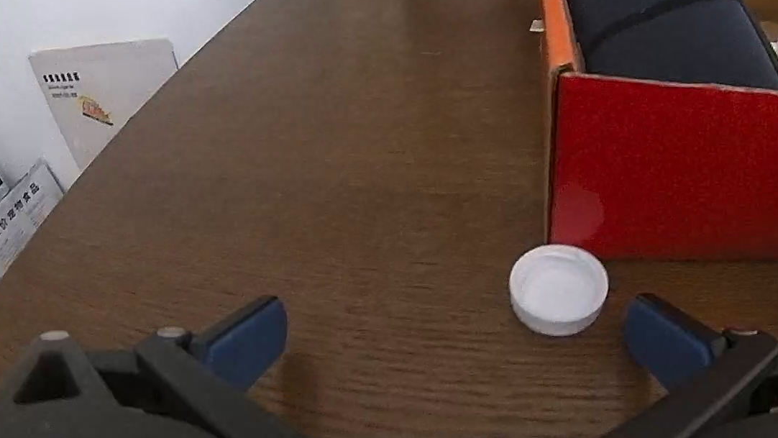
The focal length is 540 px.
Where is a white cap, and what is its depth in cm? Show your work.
Location: (556, 281)
Edge pixels: (510, 290), (607, 290)
Size in pixels = 607 − 510 = 97 px
Actual size ≈ 3.0 cm
Distance = focal length × actual size ÷ size in pixels = 540 × 3.0 ÷ 97 = 16.7 cm
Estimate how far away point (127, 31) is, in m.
0.76
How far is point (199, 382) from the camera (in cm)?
7.4
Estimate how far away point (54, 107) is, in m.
0.91
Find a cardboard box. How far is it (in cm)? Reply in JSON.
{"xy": [652, 167], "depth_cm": 14.6}
